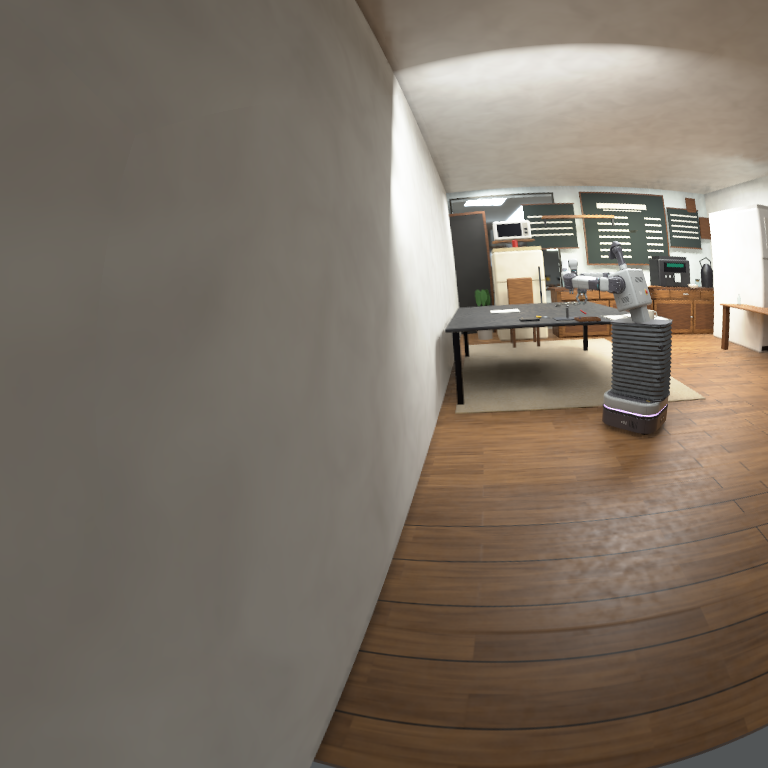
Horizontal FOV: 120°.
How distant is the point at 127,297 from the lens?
38.5 centimetres

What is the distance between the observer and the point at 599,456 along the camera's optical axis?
6.859 feet

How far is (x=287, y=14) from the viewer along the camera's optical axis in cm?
69.1

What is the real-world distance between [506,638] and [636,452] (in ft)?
5.47

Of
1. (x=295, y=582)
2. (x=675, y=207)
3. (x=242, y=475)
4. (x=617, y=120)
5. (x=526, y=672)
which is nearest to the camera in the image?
(x=242, y=475)

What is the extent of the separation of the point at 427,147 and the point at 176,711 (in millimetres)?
5428

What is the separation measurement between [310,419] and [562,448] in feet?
6.62

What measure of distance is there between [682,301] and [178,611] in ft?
25.42

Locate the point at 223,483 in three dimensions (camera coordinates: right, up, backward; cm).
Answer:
(-26.8, -16.6, -55.9)

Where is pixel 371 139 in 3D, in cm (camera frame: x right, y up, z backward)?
(-6.2, 121.1, -154.6)

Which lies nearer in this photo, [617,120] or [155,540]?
[155,540]

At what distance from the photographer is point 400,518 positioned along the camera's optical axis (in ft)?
5.65

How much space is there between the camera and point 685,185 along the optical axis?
4976mm

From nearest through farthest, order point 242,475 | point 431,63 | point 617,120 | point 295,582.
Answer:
point 242,475, point 295,582, point 431,63, point 617,120

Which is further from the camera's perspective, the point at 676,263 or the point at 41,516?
the point at 676,263

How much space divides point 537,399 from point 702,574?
2354 mm

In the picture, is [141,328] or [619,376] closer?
[141,328]

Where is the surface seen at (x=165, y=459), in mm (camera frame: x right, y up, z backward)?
(-303, -105, -442)

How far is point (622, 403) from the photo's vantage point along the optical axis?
7.483ft

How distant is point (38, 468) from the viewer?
0.831ft

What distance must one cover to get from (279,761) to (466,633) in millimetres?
783

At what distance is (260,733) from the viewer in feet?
1.61

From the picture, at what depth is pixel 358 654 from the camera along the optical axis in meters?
1.04
